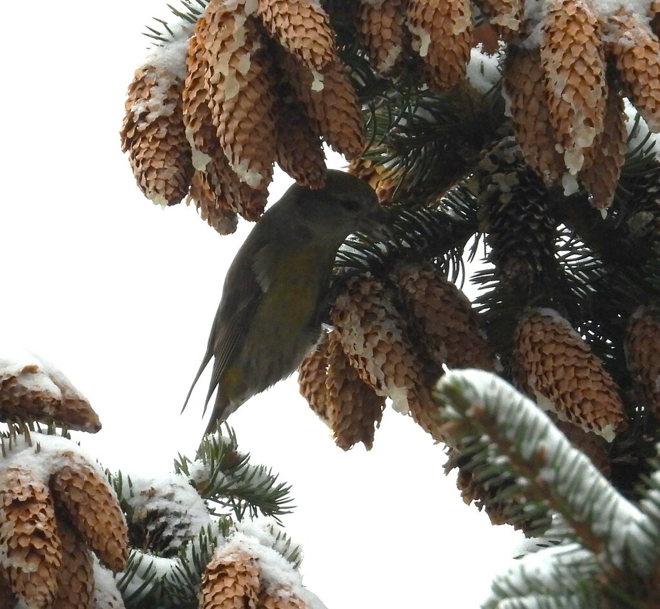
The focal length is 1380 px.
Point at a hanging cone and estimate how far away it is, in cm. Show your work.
Pixel: (382, 349)
Edge pixels: (348, 283), (436, 439)
Apparent size = sqrt((436 - 348)^2 + (439 - 283)^2) = 179 px
Actual size: about 8.5 cm
Depth = focal length * actual size / apparent size = 1380 * 8.5 / 179 = 65.5 cm
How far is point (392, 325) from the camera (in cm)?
66.3
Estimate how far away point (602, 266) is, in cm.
68.3
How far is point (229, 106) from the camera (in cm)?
58.7
